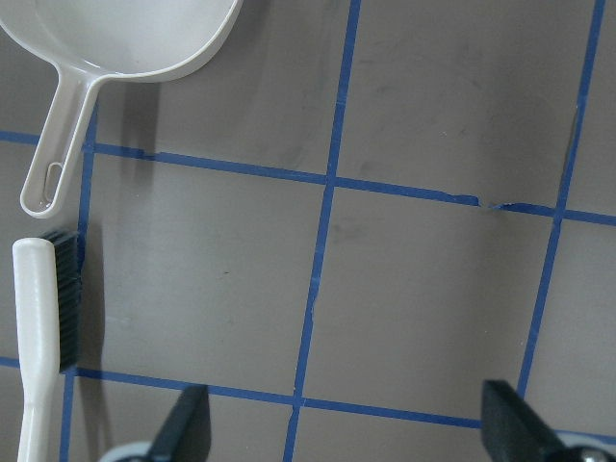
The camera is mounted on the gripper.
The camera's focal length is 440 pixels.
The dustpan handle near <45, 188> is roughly 37 millimetres across.
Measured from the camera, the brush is 405 millimetres away.
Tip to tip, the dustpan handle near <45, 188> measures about 139 millimetres.
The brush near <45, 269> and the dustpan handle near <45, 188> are 75 millimetres apart.
